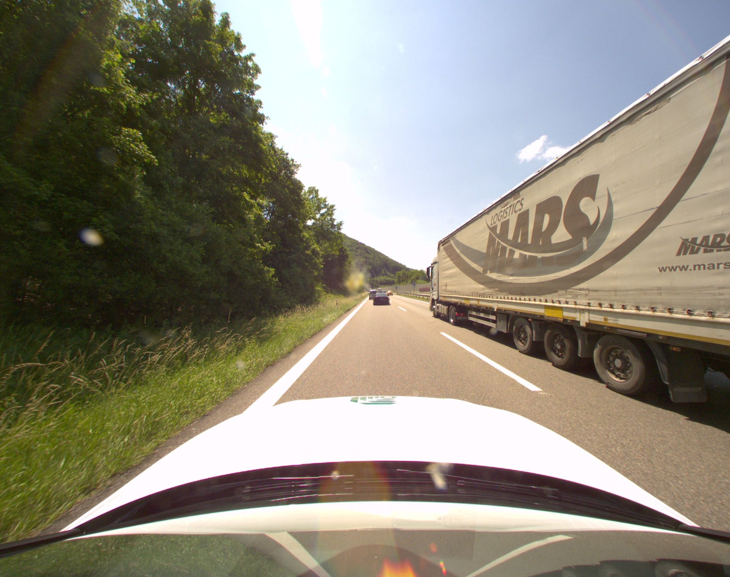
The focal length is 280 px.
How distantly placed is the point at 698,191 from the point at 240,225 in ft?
44.9

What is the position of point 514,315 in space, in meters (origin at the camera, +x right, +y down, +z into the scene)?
(3.88, 0.70, 7.27)

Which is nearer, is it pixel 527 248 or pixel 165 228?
pixel 527 248

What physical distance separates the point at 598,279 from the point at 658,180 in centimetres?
146

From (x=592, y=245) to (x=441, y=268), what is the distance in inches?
373

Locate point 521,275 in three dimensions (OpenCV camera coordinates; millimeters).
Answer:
(3690, -300, 6591)

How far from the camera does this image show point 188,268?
24.4 ft

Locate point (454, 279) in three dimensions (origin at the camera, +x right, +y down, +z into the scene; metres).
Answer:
(3.78, -0.39, 11.78)

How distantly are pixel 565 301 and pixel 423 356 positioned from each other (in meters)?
3.03

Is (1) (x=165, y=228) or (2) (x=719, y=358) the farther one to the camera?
(1) (x=165, y=228)

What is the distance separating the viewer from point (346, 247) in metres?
77.2

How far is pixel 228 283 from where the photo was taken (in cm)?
1156

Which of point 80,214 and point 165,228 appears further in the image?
point 165,228

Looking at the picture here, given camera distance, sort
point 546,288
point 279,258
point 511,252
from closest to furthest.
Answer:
point 546,288 → point 511,252 → point 279,258

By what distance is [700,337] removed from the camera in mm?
2980

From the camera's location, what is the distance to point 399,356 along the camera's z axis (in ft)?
21.7

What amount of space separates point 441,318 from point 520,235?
30.5 ft

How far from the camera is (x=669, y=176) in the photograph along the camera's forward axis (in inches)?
128

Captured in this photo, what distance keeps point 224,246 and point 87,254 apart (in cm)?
363

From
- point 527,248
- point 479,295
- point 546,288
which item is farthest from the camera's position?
point 479,295

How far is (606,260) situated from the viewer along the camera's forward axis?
416cm

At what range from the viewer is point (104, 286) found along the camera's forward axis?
20.0 ft

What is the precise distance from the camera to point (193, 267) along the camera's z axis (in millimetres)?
7775
